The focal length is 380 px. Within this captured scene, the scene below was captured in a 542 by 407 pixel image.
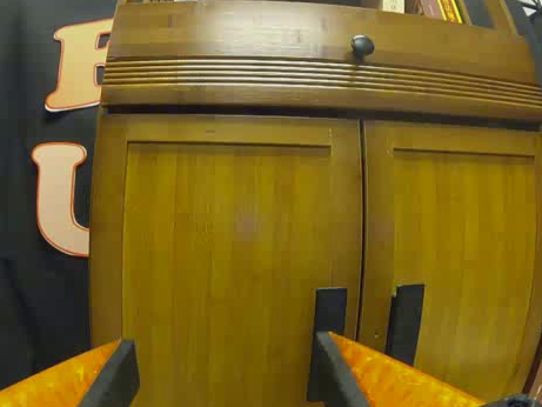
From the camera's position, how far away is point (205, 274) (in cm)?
36.3

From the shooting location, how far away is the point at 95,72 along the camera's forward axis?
825 mm

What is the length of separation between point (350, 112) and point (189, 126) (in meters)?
0.172

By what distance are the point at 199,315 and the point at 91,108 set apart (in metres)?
0.715

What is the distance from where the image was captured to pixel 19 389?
0.089m

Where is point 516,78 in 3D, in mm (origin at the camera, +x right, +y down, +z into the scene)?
(336, -176, 399)

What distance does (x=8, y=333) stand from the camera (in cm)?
83.9

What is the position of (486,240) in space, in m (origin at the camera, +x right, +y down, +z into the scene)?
(0.255, 0.054, 0.391)

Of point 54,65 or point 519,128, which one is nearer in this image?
point 519,128

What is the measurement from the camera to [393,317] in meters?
0.362

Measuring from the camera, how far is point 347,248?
38.1cm

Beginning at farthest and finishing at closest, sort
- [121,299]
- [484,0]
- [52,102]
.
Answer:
[52,102] → [484,0] → [121,299]

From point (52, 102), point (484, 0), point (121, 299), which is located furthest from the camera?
point (52, 102)

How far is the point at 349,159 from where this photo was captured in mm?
384

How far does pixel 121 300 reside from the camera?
0.347m

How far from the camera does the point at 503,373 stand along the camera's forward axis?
389mm

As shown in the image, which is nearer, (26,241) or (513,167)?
(513,167)

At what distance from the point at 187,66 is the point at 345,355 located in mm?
346

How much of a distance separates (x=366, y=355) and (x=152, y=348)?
28.9 centimetres

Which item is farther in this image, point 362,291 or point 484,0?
point 484,0

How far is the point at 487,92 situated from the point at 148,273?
0.457 m

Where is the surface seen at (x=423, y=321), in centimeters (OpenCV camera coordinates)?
(17.3, 15.1, 37.9)

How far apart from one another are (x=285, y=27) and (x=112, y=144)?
242 mm
